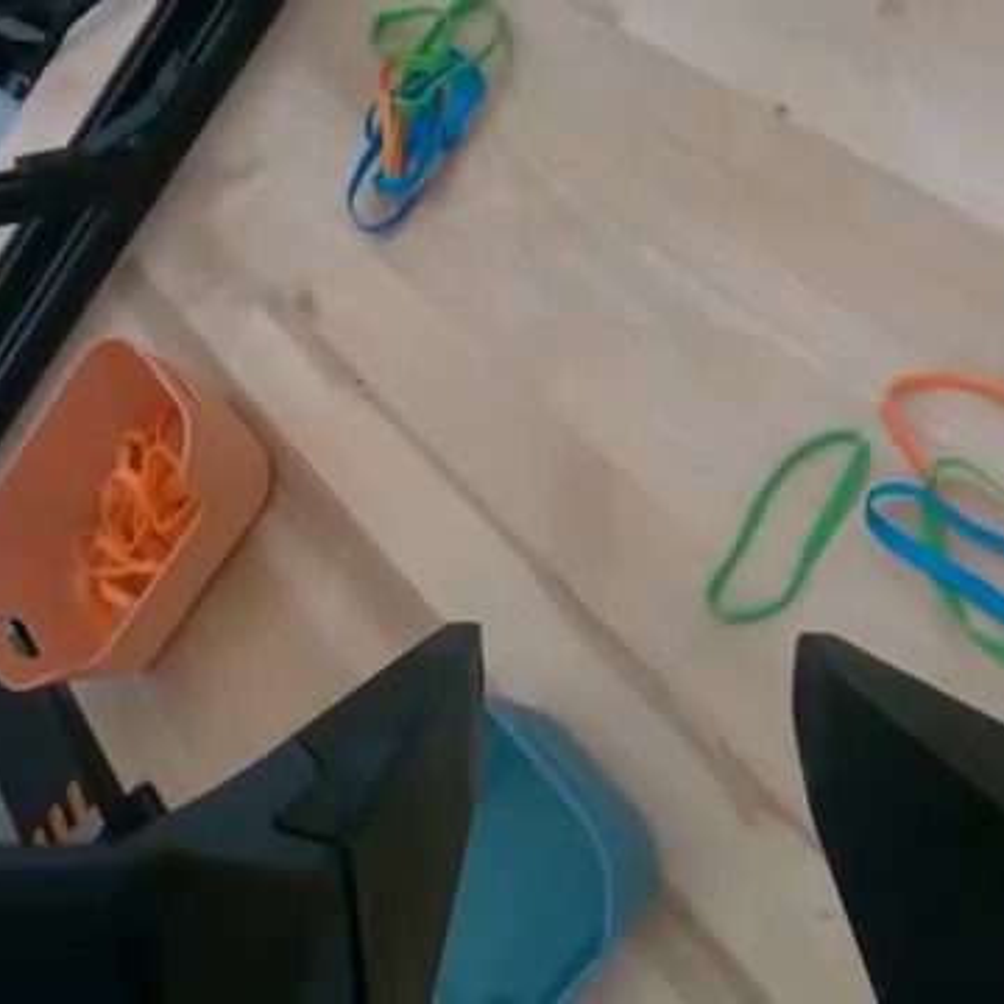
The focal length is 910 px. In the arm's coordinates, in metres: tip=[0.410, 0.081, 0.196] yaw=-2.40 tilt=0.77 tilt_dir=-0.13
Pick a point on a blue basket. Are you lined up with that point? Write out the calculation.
Blue basket: pixel (561, 852)
Spot straight below the gripper: (939, 678)
Error right in the image: about -0.130 m
Error up in the image: about -0.060 m
Image right, in the arm's axes = (cos(yaw), sin(yaw)) = (cos(-2.40), sin(-2.40)) = (-0.737, -0.675)
Image up, in the arm's axes = (-sin(yaw), cos(yaw)) = (0.675, -0.737)
Move = error right * image right + error up * image up = -0.130 * (-0.737, -0.675) + (-0.060) * (0.675, -0.737) = (0.055, 0.132) m
Target = tip + move = (0.410, 0.081) + (0.055, 0.132) = (0.465, 0.213) m
Distance to move = sqrt(0.055^2 + 0.132^2) = 0.143 m
Lined up (within 0.02 m)? 0.143 >= 0.02, so no
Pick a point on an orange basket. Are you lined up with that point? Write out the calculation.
Orange basket: pixel (51, 640)
Spot straight below the gripper: (939, 678)
Error right in the image: about -0.393 m
Error up in the image: about 0.018 m
Image right, in the arm's axes = (cos(yaw), sin(yaw)) = (cos(-2.40), sin(-2.40)) = (-0.737, -0.675)
Image up, in the arm's axes = (-sin(yaw), cos(yaw)) = (0.675, -0.737)
Move = error right * image right + error up * image up = -0.393 * (-0.737, -0.675) + 0.018 * (0.675, -0.737) = (0.302, 0.252) m
Target = tip + move = (0.410, 0.081) + (0.302, 0.252) = (0.712, 0.333) m
Distance to move = sqrt(0.302^2 + 0.252^2) = 0.393 m
Lined up (within 0.02 m)? 0.393 >= 0.02, so no
